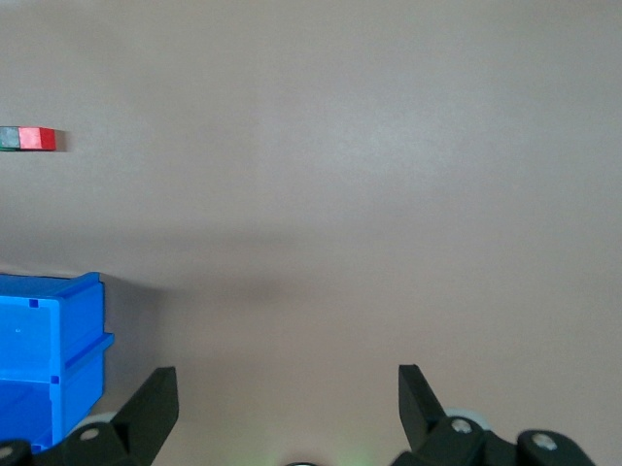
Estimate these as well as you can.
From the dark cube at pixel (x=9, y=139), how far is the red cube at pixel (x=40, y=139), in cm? 4.5 centimetres
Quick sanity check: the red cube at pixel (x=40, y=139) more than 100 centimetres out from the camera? no
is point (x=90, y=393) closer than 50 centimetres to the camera no
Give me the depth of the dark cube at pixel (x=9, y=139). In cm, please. 61.1 centimetres
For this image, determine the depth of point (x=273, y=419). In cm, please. 72.2 centimetres
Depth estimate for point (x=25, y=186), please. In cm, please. 66.9 centimetres
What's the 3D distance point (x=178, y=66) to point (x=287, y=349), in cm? 53.4 centimetres
